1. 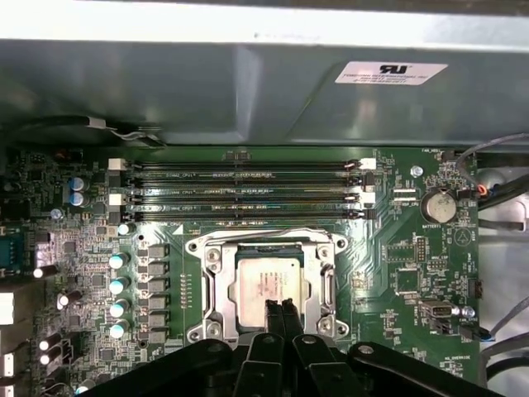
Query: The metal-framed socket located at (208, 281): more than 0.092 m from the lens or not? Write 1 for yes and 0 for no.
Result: 1
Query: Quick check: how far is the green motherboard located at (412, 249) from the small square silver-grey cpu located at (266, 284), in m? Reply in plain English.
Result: They're about 0.101 m apart.
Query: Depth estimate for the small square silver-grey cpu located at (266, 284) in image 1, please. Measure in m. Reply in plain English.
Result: Close to 0.203 m.
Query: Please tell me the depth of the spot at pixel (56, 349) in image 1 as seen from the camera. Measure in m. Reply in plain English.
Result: Estimated at 0.195 m.
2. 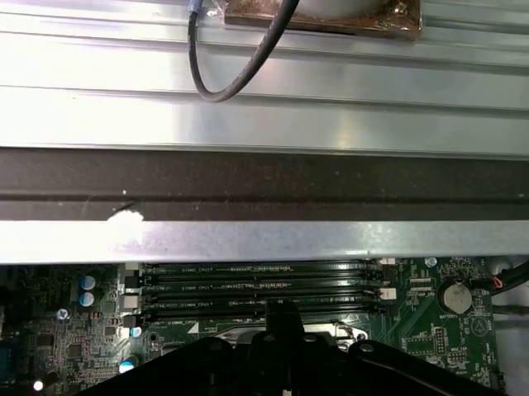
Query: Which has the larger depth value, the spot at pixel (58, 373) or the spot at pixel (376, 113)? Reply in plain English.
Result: That would be the spot at pixel (376, 113).
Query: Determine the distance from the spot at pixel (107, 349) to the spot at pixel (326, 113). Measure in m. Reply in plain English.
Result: approx 0.216 m
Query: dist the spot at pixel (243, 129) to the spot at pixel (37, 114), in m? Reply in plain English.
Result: Somewhere around 0.140 m.
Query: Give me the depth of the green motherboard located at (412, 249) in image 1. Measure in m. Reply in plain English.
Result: Looks like 0.218 m.
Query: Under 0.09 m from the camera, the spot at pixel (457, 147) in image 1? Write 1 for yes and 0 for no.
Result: 0
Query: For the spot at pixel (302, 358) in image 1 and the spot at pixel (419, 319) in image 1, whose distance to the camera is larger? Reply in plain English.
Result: The spot at pixel (419, 319) in image 1 is deeper.
